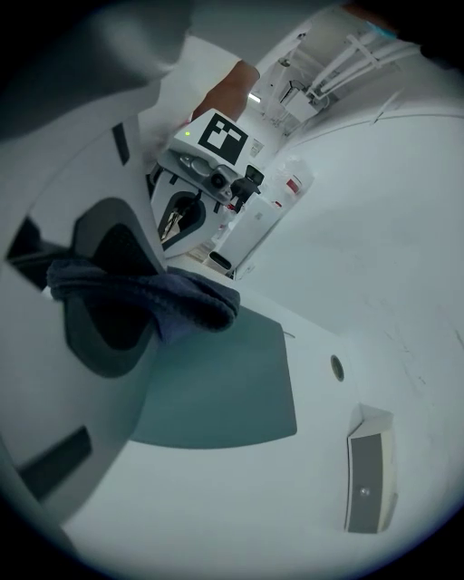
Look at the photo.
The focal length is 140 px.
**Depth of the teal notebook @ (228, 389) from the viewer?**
9 cm.

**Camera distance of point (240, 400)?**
9 cm.

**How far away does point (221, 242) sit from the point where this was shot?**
133 cm.

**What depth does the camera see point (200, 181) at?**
13 cm.

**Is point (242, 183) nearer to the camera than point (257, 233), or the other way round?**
Point (257, 233).

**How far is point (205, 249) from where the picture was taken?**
161 cm.

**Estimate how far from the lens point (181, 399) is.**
7 cm.

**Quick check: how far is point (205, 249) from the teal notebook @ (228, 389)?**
165 cm.

